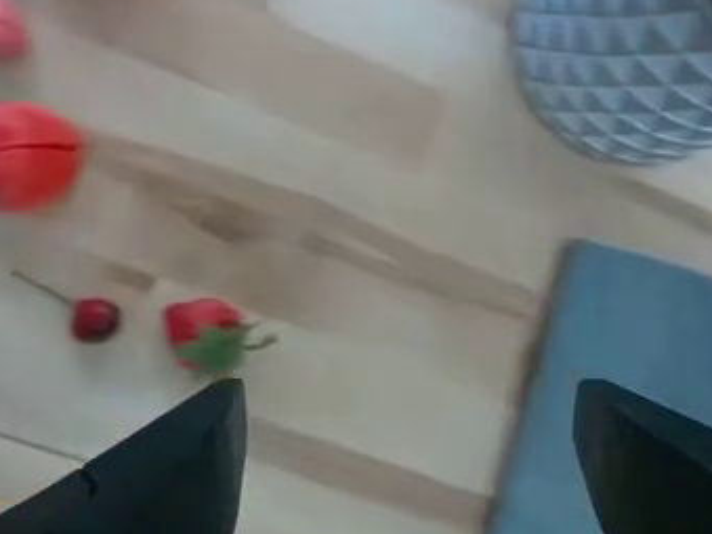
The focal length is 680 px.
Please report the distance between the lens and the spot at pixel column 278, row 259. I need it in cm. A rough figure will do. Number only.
32

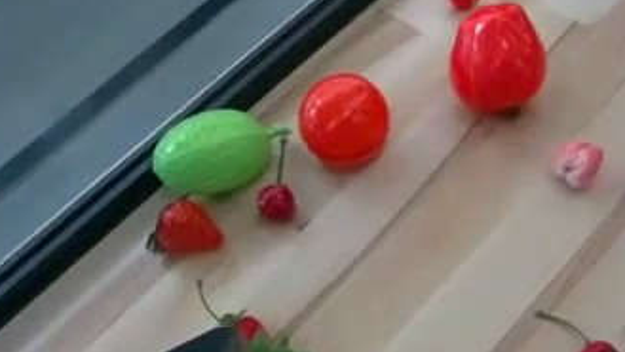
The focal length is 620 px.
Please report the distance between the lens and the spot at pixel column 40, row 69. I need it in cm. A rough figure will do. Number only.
193

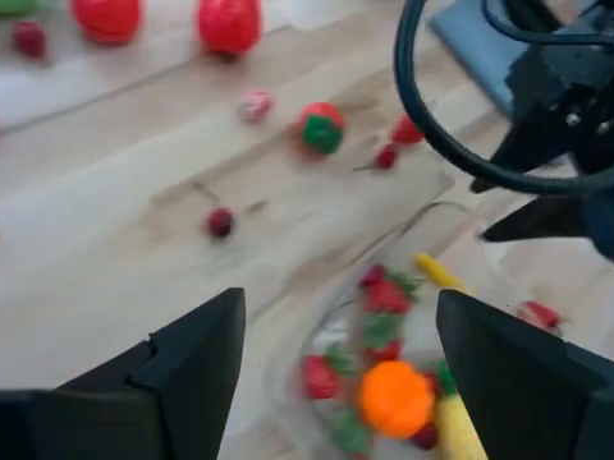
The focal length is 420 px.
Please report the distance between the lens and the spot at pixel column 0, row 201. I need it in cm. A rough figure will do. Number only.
28

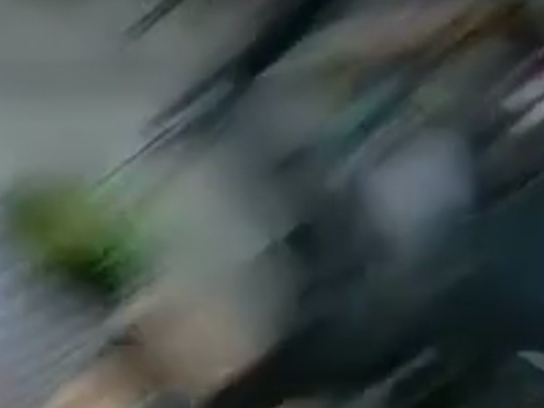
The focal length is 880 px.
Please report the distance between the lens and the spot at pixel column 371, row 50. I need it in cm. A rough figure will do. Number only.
292

